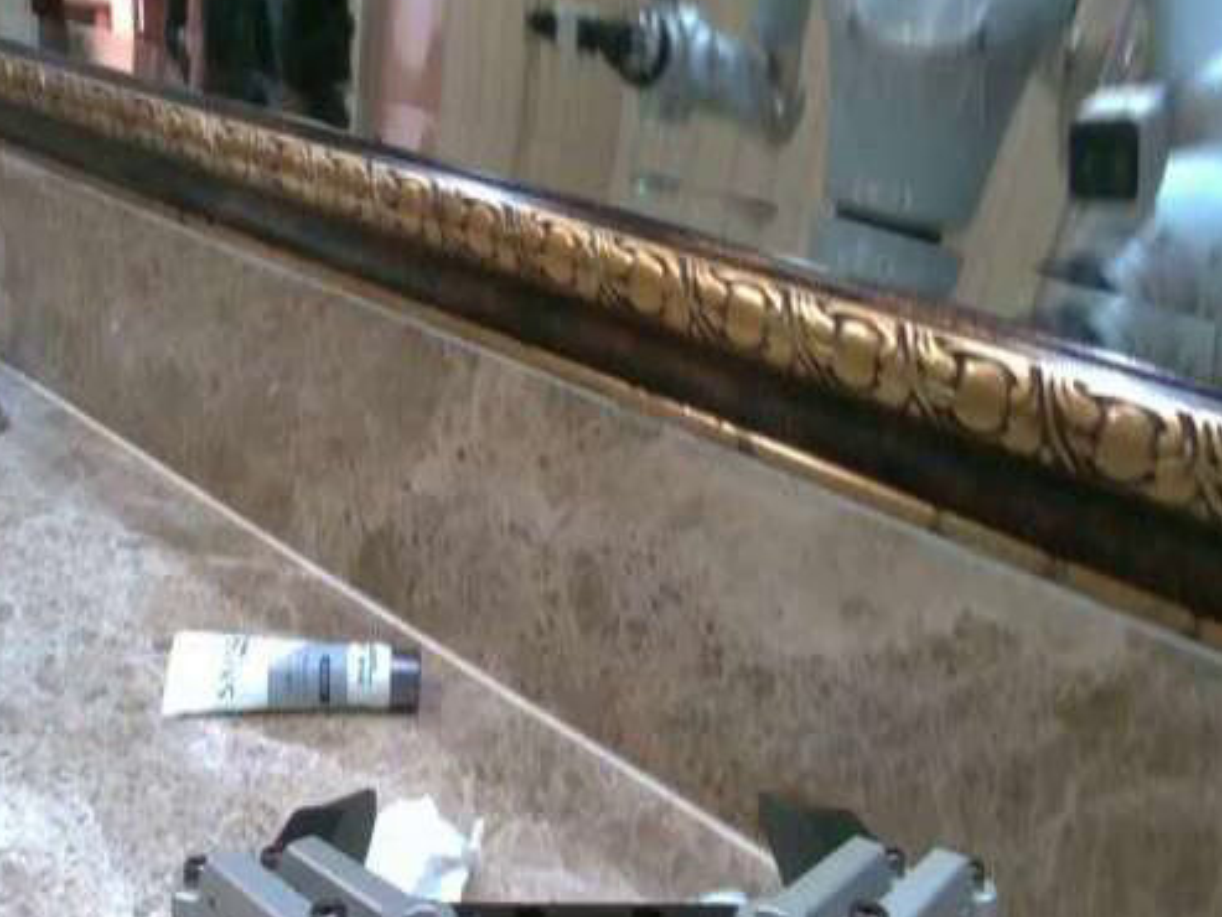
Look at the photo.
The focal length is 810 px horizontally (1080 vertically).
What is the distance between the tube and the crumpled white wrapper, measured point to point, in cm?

9.5 cm.

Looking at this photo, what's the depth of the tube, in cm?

36.8 cm.

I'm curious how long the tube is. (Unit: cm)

11.8 cm.

